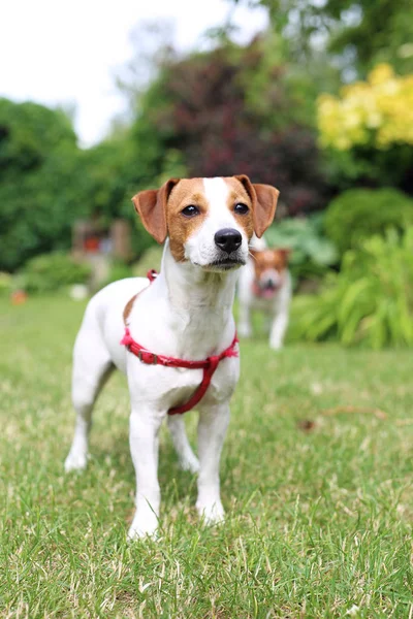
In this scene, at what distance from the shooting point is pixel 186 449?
119 inches

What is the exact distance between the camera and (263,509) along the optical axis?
2379 millimetres

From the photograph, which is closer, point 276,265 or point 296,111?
point 276,265

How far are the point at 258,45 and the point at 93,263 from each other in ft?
23.7

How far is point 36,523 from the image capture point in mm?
2164

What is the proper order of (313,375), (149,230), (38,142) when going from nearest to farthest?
(149,230) < (313,375) < (38,142)

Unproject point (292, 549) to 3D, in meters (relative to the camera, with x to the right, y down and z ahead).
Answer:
(0.28, 0.77, 1.98)

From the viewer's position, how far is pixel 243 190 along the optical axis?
234cm

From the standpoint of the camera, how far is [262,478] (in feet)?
9.19

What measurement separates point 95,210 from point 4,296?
4.06 meters

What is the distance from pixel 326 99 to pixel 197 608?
12001 mm

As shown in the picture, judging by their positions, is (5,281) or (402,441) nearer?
(402,441)

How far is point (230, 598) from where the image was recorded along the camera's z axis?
1700 millimetres

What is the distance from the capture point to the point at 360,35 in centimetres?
542

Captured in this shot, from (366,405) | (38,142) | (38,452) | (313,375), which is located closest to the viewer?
(38,452)

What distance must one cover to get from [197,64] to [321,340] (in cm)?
932

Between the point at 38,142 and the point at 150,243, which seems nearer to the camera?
the point at 150,243

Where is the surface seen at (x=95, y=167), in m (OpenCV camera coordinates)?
(-3.18, -4.07, 17.59)

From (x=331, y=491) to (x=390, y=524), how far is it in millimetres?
398

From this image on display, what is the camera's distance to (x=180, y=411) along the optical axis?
248 centimetres

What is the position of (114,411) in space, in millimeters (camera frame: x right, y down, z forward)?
(-592, 652, 3936)

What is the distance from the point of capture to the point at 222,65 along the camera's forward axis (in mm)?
13836

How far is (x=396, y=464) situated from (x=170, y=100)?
530 inches
